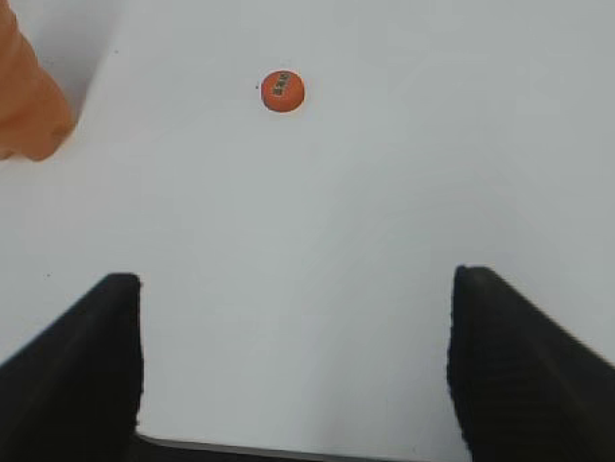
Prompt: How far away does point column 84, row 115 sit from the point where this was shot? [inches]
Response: 18.0 inches

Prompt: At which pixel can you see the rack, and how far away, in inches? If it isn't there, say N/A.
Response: N/A

